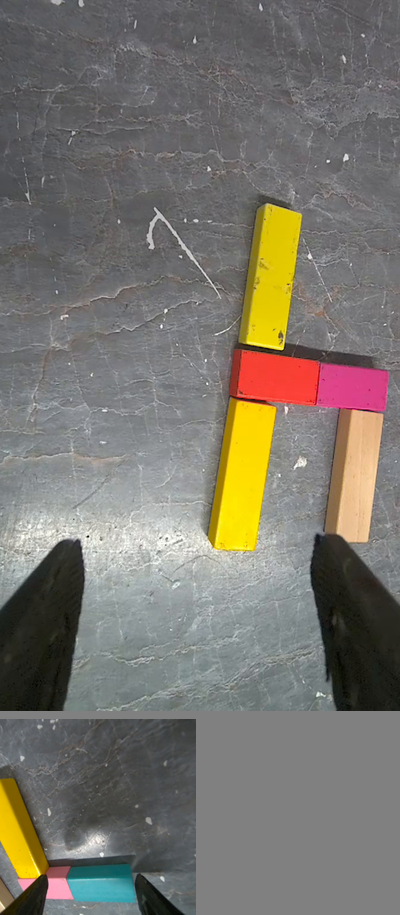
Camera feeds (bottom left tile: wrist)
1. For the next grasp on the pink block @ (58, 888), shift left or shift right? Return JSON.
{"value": "left"}
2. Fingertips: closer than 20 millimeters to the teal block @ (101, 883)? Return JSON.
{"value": true}
